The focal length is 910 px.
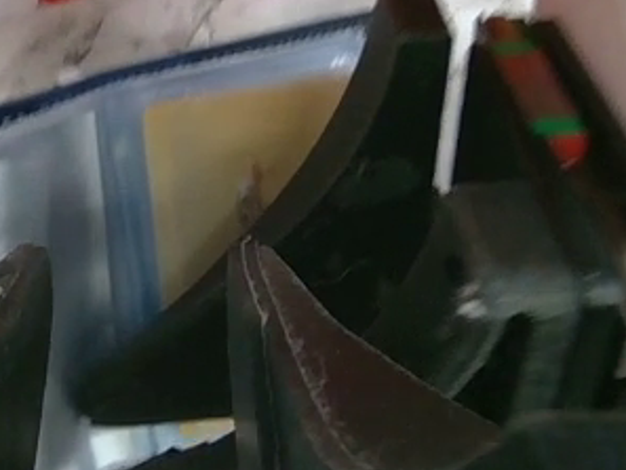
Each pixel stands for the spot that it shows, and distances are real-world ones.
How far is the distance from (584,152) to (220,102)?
0.092 meters

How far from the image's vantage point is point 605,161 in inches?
5.45

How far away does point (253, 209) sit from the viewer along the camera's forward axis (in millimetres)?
221

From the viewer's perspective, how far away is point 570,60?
15.1cm

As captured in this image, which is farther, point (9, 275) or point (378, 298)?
point (378, 298)

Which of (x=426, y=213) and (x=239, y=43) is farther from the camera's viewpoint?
(x=239, y=43)

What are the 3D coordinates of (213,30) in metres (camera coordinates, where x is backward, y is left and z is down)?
(-0.216, 0.024, -0.049)

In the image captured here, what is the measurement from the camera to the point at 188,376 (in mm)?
206

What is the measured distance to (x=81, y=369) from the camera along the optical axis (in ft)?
0.690

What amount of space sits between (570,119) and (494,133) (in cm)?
1.2

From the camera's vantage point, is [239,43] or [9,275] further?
[239,43]

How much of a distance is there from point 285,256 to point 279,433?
4.15 inches

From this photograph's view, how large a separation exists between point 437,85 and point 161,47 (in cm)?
7.3

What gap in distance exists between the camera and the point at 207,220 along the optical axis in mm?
215

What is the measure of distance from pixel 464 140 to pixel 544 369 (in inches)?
2.06

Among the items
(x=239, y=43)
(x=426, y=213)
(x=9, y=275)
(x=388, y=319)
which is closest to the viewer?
(x=9, y=275)

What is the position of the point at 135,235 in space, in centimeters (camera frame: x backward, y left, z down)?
(-20.7, 4.1, 0.0)

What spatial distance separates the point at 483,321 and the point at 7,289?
60 millimetres

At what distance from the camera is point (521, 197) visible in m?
0.129

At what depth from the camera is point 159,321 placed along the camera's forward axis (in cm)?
20.4

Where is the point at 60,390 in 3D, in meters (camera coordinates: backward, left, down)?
(-0.208, 0.058, 0.036)

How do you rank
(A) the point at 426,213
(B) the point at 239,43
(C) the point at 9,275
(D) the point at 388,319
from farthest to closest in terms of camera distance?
(B) the point at 239,43 → (A) the point at 426,213 → (D) the point at 388,319 → (C) the point at 9,275

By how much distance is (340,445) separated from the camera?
7.2cm
